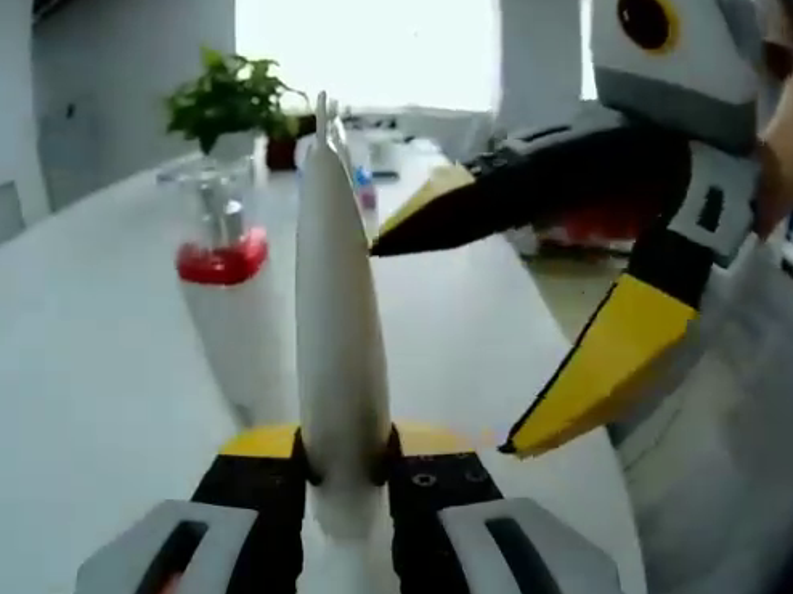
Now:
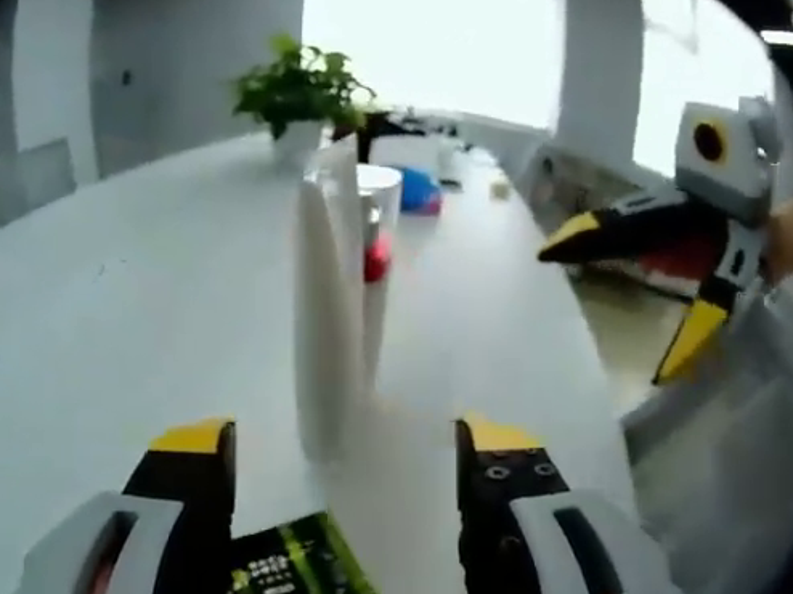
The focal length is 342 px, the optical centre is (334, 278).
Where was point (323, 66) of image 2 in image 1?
[248, 74]
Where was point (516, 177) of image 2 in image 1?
[459, 161]
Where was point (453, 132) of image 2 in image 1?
[392, 125]
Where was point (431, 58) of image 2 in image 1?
[366, 56]
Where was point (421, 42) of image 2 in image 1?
[355, 41]
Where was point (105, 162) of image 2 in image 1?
[55, 197]
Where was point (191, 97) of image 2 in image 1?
[133, 122]
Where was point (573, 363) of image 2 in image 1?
[534, 347]
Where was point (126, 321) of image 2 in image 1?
[58, 359]
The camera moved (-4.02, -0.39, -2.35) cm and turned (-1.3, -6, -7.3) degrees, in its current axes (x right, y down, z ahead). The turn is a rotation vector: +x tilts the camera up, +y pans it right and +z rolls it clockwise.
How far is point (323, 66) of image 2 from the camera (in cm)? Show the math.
Same point in image 1: (248, 74)
Lens distortion: too large to triangulate
Estimated depth: about 77.9 cm
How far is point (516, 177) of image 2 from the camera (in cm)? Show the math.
Same point in image 1: (459, 161)
Lens distortion: too large to triangulate
Estimated depth: about 193.3 cm
